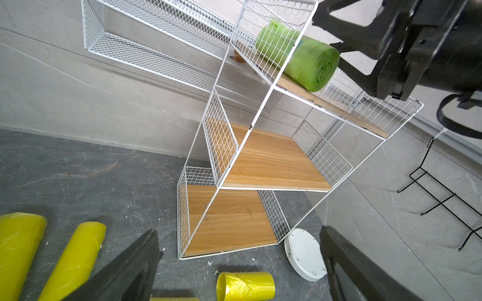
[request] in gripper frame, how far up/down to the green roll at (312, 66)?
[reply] It's 7.5 centimetres up in the gripper's frame.
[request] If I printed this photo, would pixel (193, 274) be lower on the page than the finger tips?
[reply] Yep.
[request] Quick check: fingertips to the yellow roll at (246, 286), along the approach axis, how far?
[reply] 12.9 centimetres.
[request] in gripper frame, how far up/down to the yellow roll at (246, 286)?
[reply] It's 32.8 centimetres down.
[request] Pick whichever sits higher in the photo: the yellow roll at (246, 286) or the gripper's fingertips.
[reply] In the photo, the gripper's fingertips appear higher than the yellow roll at (246, 286).
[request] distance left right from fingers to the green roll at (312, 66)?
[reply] About 8.3 centimetres right.
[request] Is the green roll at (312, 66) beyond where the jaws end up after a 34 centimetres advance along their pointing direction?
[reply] nope
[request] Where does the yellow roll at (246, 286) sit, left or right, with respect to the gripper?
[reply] That's right.
